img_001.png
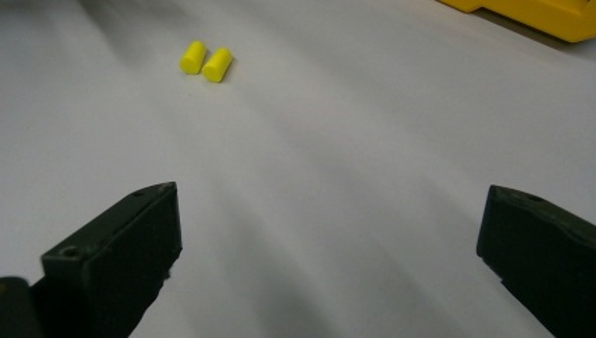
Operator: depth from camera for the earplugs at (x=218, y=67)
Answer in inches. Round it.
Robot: 7
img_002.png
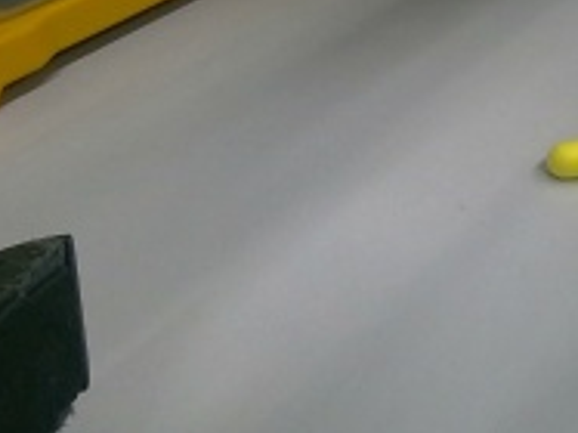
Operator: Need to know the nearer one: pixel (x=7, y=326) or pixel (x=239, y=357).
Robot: pixel (x=7, y=326)
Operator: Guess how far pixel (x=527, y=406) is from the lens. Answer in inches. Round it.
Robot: 6
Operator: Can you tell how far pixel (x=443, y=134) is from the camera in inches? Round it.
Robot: 9
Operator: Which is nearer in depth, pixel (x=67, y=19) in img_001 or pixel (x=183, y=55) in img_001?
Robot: pixel (x=183, y=55) in img_001
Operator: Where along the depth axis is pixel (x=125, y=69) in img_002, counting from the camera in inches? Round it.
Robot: 10
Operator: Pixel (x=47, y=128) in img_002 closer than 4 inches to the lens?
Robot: Nope
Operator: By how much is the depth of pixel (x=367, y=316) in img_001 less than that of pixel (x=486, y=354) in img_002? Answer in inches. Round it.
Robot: 2
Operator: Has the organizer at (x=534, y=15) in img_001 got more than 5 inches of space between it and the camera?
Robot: Yep
